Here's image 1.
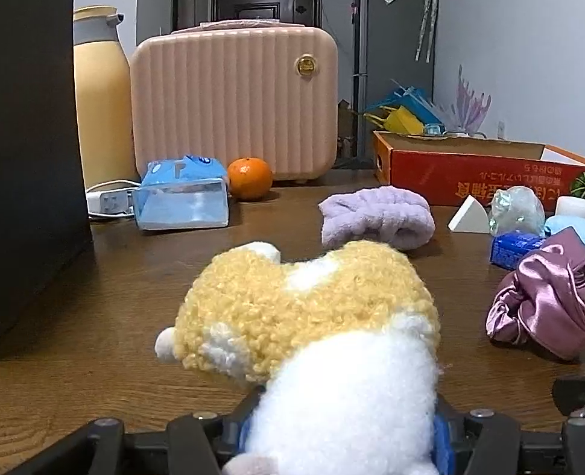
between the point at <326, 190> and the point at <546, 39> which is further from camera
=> the point at <546, 39>
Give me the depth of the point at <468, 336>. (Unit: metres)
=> 0.27 meters
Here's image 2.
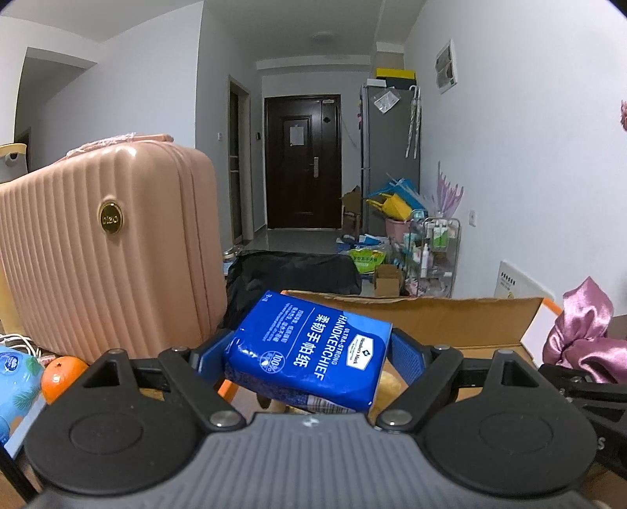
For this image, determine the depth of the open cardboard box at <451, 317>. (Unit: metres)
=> 0.30 meters
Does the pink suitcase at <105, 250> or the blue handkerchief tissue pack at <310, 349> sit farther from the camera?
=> the pink suitcase
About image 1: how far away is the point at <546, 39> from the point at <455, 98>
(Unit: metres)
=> 1.11 meters
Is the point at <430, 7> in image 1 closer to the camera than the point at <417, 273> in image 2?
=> no
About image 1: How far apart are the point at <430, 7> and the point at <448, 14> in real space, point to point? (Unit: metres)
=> 0.29 meters
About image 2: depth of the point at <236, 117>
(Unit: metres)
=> 3.39 meters
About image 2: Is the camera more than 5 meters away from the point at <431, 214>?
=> no
